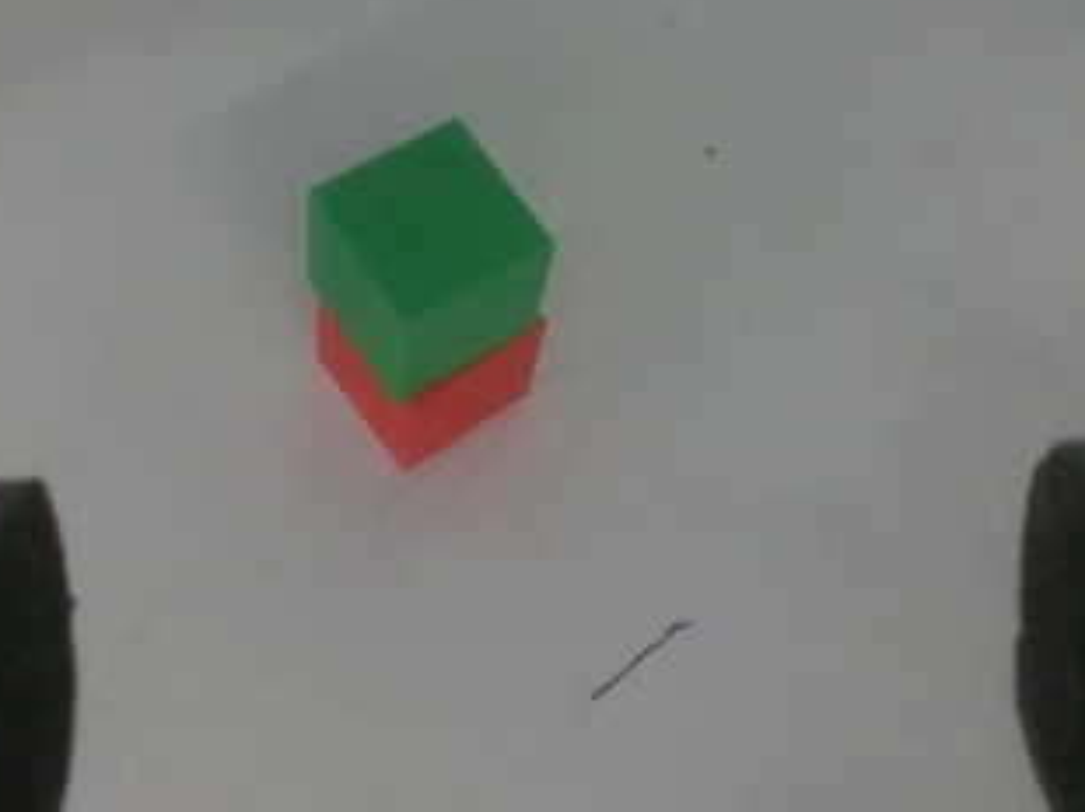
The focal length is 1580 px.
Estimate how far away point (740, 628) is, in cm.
49.0
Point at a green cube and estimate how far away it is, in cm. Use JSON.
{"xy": [425, 236], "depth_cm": 43.9}
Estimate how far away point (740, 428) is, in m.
0.533
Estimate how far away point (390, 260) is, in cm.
43.3
